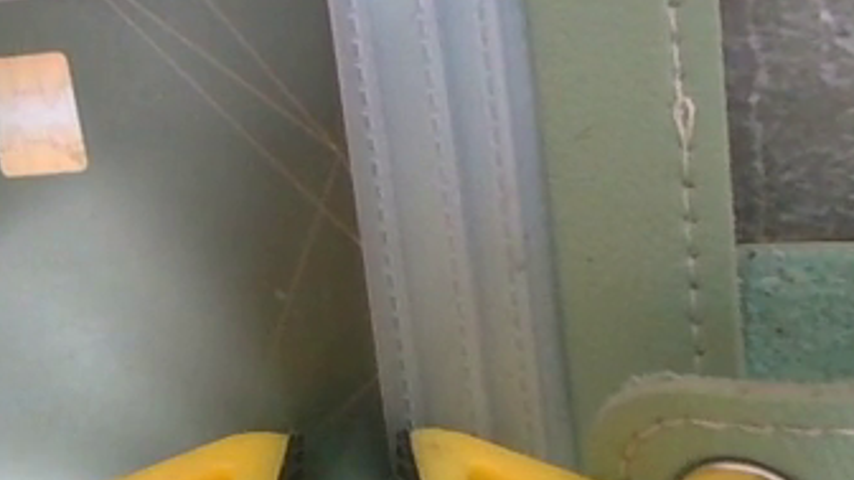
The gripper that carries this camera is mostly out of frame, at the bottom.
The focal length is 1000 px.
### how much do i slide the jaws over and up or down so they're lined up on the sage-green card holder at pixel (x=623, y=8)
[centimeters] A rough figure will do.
2 right, 4 up

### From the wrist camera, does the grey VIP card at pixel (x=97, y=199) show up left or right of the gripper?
left

